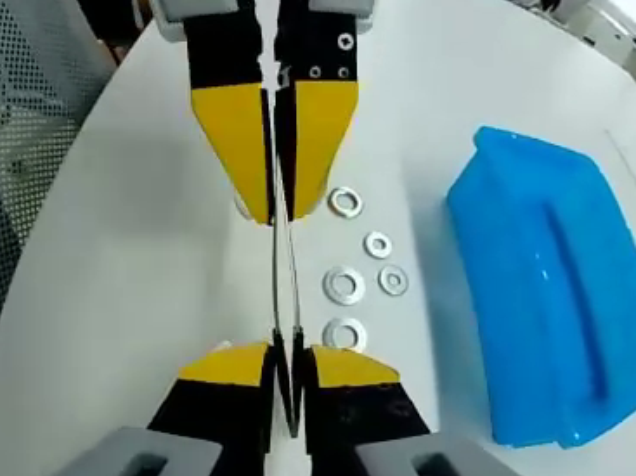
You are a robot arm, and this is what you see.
Query: Range to the container at [565, 279], in inches? No need to be exact. Spell it out.
Result: Eight inches.
Query: The spot at pixel [311, 355] and the spot at pixel [472, 14]: which of them is farther from the lens?
Result: The spot at pixel [472, 14].
Query: What is the distance between the camera and the spot at pixel [411, 421], in inches? No need to be exact. Spell it out.
Result: Three inches.
Query: what depth is the spot at pixel [550, 161] at
(in inches) No need to be exact. Spell it out.
Result: Eight inches.
Query: How far from the container at [565, 279] is the spot at pixel [406, 286], in inches? No need to be exact. Spell it out.
Result: Five inches.
